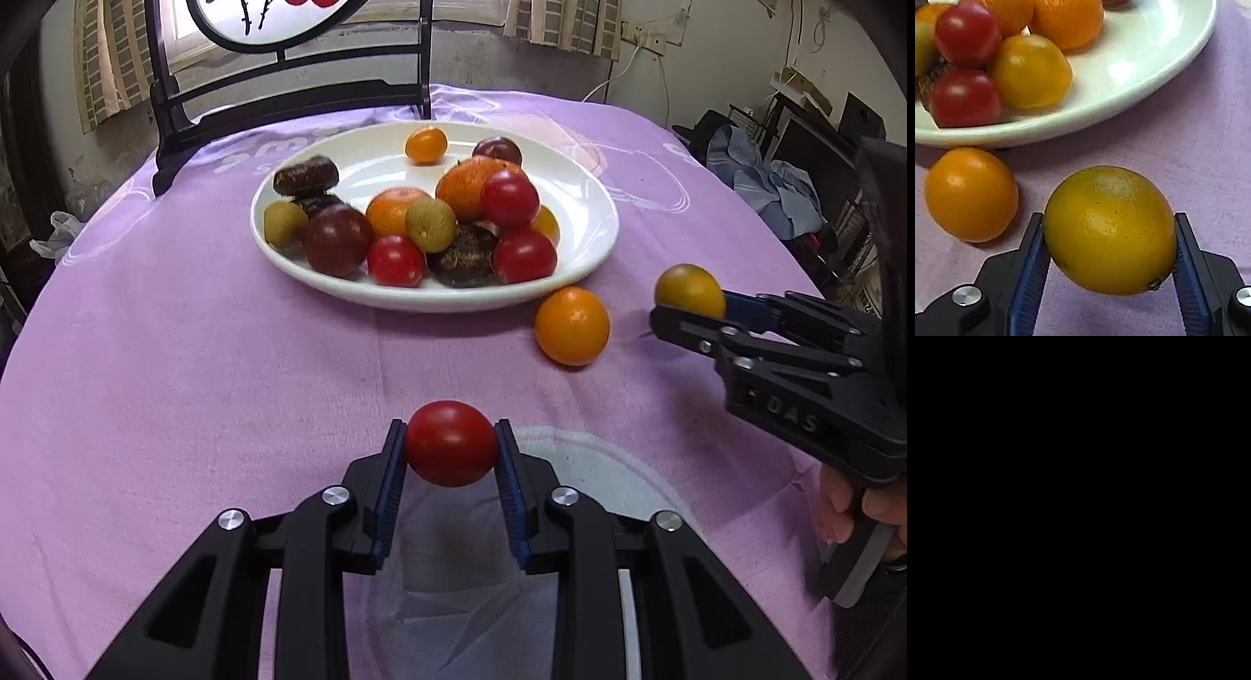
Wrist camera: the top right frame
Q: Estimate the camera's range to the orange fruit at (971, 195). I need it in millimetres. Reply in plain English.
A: The depth is 134 millimeters.
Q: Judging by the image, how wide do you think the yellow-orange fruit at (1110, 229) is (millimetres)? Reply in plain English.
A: Something like 38 millimeters.
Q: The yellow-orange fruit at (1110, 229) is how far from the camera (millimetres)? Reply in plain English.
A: About 98 millimeters.
